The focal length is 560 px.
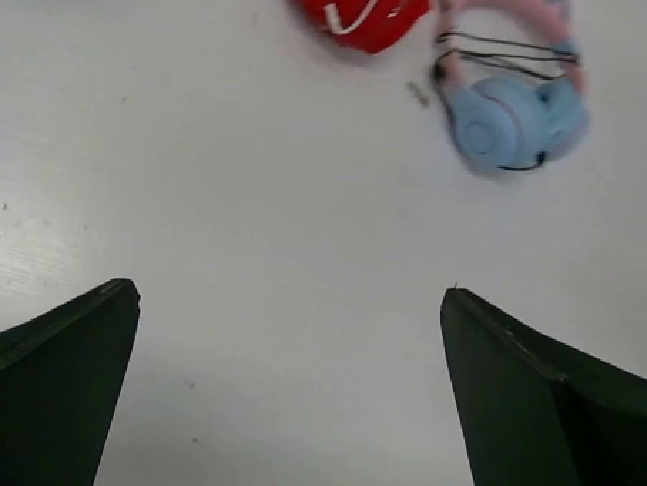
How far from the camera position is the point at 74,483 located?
11.4 centimetres

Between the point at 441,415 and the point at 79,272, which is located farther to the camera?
the point at 441,415

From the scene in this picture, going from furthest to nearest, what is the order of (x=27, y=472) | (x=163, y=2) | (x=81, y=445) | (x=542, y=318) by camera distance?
(x=542, y=318)
(x=163, y=2)
(x=81, y=445)
(x=27, y=472)

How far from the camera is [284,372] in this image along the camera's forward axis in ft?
1.443

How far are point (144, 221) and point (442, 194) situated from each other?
28.2 cm

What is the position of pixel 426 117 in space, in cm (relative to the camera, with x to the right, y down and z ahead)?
(9.9, -12.1, 54.1)

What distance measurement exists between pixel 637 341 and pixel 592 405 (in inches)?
27.08

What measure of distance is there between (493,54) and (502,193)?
0.148 metres

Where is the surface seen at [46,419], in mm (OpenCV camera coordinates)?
(-51, 32, 101)

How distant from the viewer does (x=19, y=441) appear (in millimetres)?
92

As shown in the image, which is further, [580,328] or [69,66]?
[580,328]

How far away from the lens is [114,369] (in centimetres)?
13.8

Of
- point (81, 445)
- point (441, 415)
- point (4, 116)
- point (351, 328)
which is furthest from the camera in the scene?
point (441, 415)

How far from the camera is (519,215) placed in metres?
0.589

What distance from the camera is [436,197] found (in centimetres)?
53.6

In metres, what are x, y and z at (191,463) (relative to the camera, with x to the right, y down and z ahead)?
(-0.094, 0.157, 0.398)

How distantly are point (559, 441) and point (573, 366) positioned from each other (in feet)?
0.048

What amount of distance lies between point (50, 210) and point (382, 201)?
272mm

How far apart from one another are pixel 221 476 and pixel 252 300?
0.130 m

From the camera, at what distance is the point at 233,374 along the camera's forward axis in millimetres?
419

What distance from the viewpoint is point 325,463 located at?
0.450 m

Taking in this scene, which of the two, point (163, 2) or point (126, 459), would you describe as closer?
point (126, 459)

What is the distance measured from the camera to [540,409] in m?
0.087
